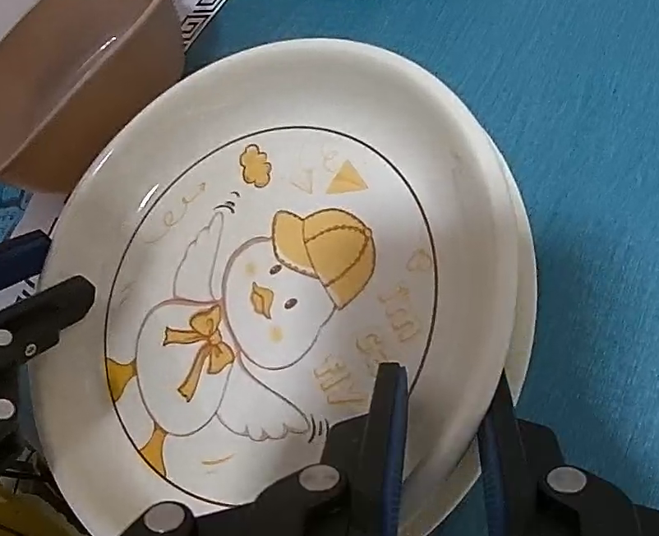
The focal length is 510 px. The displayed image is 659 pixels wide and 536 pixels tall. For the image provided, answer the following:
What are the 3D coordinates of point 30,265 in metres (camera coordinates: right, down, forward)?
(-0.127, 0.000, 0.186)

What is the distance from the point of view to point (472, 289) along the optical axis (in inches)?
4.71

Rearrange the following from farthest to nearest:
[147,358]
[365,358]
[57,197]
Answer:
[57,197]
[147,358]
[365,358]

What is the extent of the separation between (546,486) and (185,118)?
0.575 ft

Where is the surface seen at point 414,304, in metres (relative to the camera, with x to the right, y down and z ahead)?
(0.024, 0.010, 0.141)

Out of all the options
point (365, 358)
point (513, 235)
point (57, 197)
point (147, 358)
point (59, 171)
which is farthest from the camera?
point (57, 197)

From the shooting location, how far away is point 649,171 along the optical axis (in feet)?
0.529

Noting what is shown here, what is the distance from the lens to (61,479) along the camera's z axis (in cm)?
14.9

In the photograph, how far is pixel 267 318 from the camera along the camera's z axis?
168 millimetres

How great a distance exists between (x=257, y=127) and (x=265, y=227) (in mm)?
38

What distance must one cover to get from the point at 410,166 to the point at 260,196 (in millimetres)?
59

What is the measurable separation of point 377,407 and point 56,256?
15.4 centimetres

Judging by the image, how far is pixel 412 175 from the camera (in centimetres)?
14.6

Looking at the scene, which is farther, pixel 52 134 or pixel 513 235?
pixel 52 134

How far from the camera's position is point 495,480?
7.9 centimetres

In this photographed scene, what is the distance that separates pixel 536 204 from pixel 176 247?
0.138m

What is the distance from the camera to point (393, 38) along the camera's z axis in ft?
0.728

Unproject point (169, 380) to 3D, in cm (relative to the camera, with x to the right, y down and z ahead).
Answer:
(-5.9, 4.0, 17.5)

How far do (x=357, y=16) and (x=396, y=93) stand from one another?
0.122 meters

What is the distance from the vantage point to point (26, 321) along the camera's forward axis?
0.498 feet

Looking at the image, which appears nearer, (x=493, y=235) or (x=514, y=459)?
(x=514, y=459)

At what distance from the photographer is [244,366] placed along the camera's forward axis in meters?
0.167

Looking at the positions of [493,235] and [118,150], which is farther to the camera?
[118,150]
